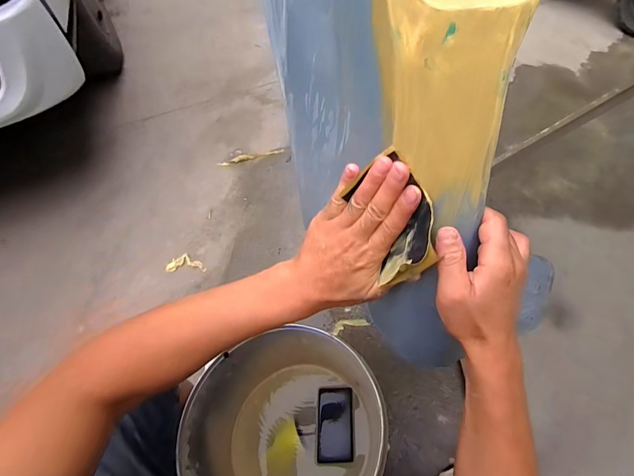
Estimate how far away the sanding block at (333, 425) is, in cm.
69.9
